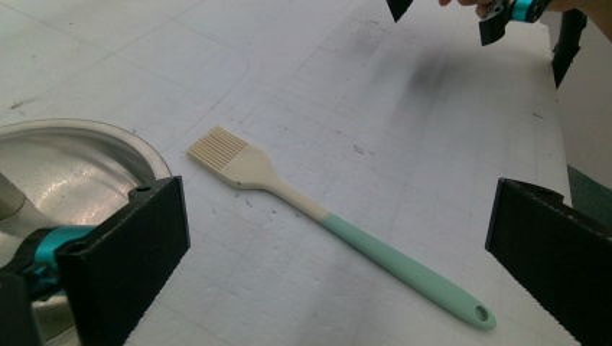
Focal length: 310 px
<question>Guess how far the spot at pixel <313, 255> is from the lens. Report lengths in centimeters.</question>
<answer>Approx. 17.6 cm.</answer>
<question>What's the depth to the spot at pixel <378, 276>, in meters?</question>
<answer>Approx. 0.175 m.</answer>
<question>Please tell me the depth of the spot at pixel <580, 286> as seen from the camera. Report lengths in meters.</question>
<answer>Approx. 0.062 m.</answer>
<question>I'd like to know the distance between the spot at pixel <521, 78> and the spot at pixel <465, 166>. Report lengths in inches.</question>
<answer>Approx. 7.1 in.</answer>
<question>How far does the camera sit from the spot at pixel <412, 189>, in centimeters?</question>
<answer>Approx. 21.8 cm.</answer>
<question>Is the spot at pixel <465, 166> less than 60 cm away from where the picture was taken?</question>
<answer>Yep.</answer>
